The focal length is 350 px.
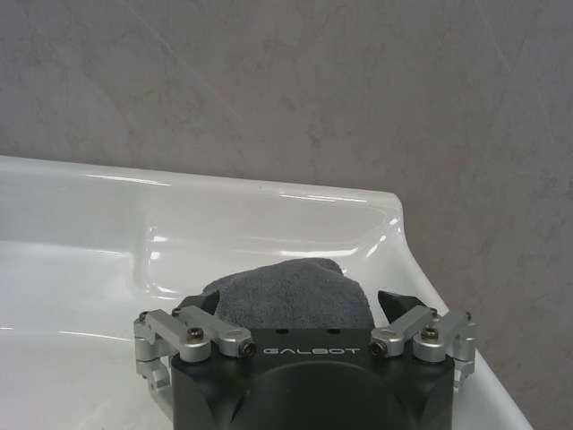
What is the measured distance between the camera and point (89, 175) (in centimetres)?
28.6

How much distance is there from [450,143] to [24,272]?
1.220ft

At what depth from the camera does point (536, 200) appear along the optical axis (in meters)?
0.350

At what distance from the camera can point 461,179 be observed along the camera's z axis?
1.094 feet

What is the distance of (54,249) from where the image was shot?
293 mm

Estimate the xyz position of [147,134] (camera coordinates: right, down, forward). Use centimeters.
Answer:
(-11.4, -7.0, 29.3)

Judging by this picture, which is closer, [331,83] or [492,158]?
[331,83]

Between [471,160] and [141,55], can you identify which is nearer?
[141,55]

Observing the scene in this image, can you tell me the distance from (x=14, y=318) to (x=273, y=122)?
23.6cm

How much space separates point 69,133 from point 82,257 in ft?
0.341

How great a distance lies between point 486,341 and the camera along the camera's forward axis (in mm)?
435

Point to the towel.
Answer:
[288,294]

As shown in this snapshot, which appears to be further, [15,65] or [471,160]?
[471,160]

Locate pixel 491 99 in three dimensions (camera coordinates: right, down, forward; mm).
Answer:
(181, -102, 301)

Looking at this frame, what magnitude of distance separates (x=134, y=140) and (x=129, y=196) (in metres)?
0.048

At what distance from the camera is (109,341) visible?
0.226 meters

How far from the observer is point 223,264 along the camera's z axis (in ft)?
0.915

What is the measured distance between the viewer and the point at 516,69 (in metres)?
0.292
